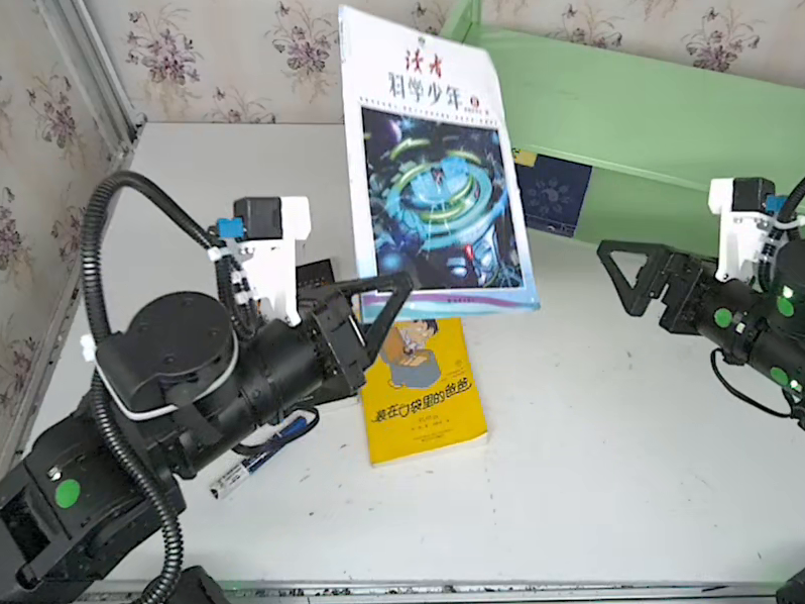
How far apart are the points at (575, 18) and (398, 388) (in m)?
0.630
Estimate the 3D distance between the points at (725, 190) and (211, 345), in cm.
44.6
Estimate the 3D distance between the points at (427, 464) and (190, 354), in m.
0.533
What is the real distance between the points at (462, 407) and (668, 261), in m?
0.414
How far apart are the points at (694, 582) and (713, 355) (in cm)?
32.4
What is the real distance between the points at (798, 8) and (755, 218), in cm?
66.3
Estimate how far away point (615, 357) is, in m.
0.965
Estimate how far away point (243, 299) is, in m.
0.499
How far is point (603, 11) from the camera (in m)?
1.150
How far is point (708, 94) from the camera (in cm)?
91.6
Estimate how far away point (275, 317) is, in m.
0.520
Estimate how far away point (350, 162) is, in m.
0.580
